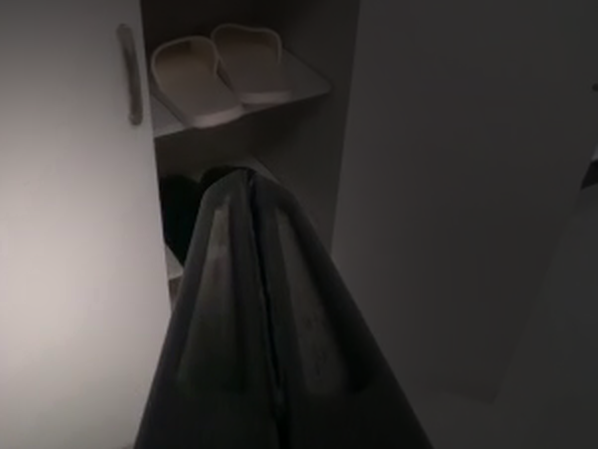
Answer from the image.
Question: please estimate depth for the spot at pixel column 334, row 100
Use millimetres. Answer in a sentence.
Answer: Its depth is about 645 millimeters.

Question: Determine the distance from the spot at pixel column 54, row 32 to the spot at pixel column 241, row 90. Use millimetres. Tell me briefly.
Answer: ~214 millimeters

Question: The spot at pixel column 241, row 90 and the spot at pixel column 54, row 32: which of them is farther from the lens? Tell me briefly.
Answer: Farther: the spot at pixel column 241, row 90

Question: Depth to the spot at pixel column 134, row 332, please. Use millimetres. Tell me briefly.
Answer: Maybe 630 millimeters.

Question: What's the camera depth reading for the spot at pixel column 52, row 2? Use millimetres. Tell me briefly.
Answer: Roughly 424 millimeters from the viewpoint.

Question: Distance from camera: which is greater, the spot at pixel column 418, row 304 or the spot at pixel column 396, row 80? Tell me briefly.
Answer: Farther: the spot at pixel column 418, row 304

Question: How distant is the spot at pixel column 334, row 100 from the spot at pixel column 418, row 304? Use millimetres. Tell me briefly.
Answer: About 269 millimeters apart.

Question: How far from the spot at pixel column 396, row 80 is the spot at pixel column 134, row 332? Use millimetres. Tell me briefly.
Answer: Looks like 346 millimeters.

